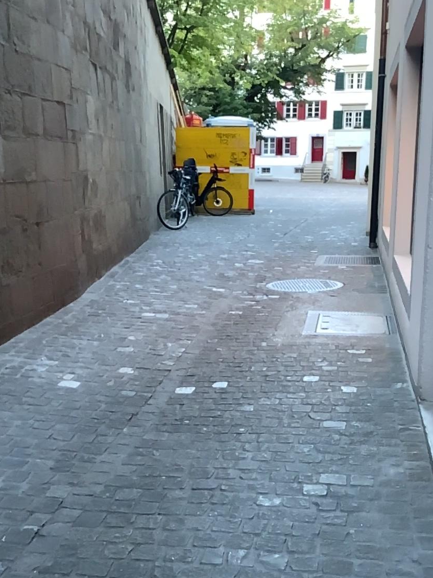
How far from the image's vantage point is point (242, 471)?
10.7ft

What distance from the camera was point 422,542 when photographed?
264 centimetres

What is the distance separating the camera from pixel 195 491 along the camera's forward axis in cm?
310

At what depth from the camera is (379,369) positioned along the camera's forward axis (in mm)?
4585

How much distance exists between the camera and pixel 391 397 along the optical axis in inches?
162

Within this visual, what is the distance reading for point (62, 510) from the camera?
2.95 m

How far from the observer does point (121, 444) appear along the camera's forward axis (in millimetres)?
3590

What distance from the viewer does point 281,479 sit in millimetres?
3174

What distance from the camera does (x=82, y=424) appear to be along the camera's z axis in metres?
3.83
